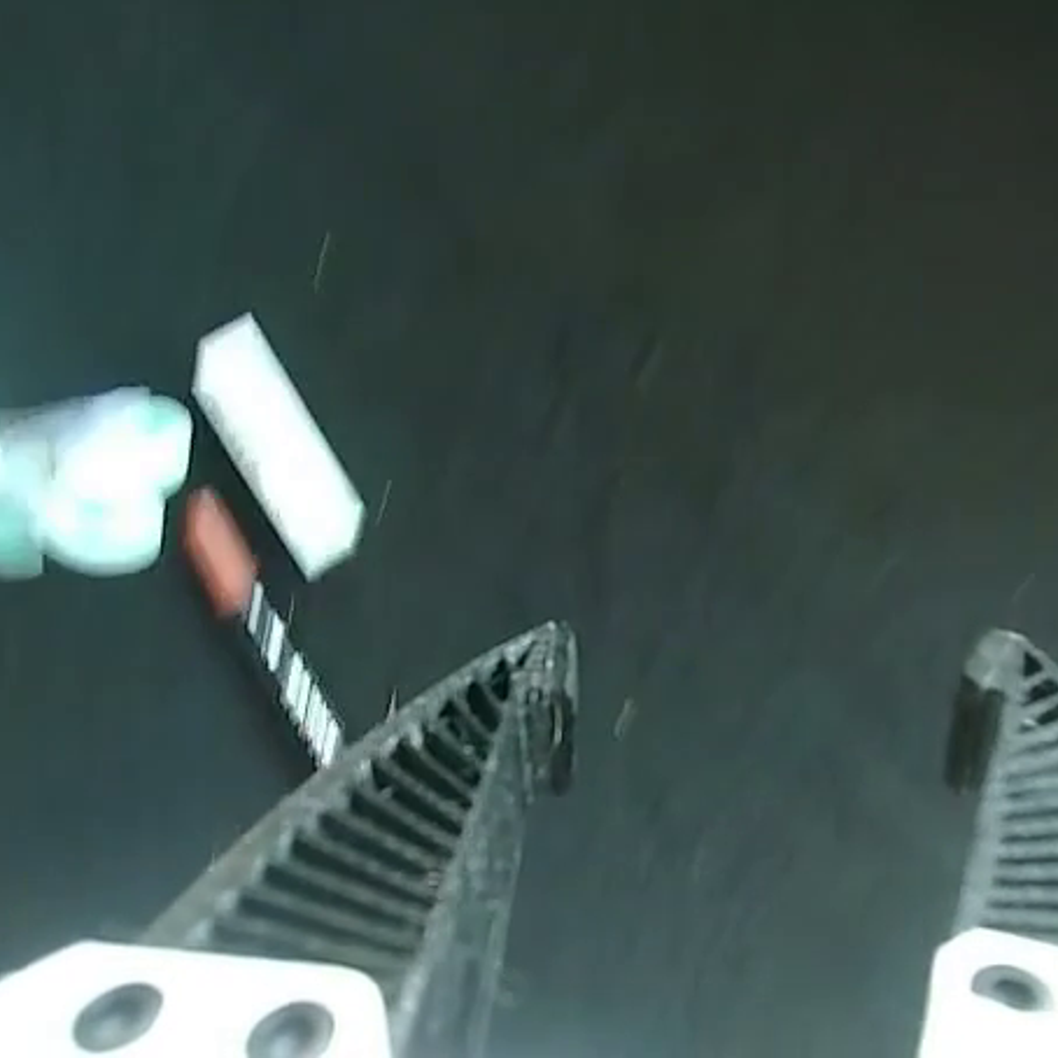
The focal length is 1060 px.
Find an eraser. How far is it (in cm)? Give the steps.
Location: (276, 446)
Opposite edges: (209, 333), (343, 557)
Span in the image = √((343 - 209)² + (557 - 333)²) = 261 px
Real span ≈ 7.6 cm
Depth = focal length × real span / span in the image = 1060 × 7.6 / 261 = 30.9 cm
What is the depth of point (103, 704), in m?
0.289
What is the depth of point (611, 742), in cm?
31.6
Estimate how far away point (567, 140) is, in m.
0.340
